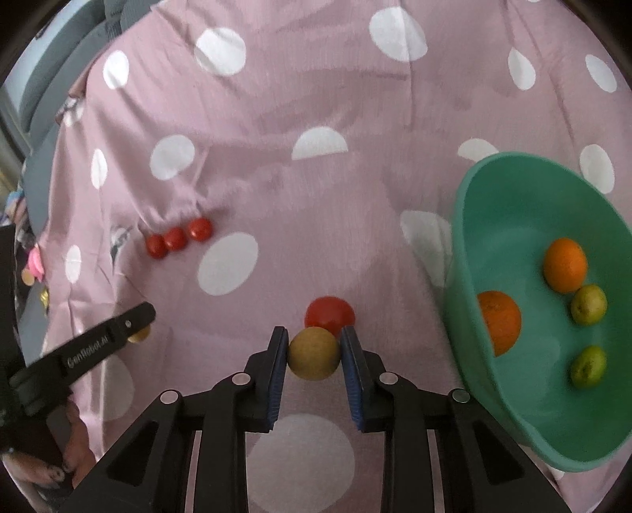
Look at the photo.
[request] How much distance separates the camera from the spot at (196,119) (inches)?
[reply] Estimated at 9.6 in.
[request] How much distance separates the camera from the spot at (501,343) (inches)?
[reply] Estimated at 4.0 in.
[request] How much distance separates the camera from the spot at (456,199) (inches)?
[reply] Estimated at 3.9 in.
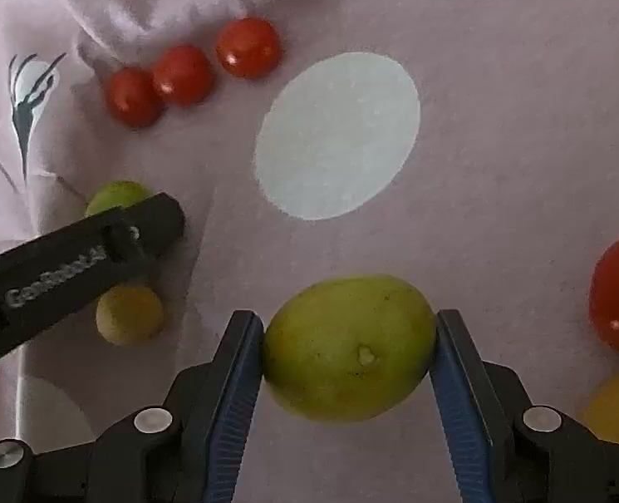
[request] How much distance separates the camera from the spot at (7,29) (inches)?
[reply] Estimated at 10.8 in.
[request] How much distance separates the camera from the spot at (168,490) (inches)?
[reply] Estimated at 2.8 in.
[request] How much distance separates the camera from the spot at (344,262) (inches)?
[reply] Estimated at 6.6 in.
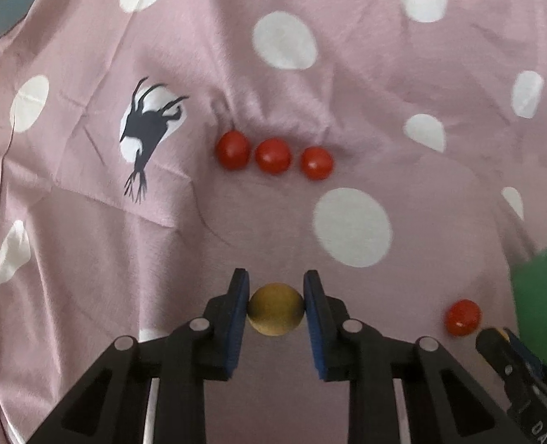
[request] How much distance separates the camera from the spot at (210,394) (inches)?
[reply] Estimated at 4.6 in.
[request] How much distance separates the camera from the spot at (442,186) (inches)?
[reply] Estimated at 8.4 in.
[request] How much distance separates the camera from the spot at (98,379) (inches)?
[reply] Estimated at 1.9 in.
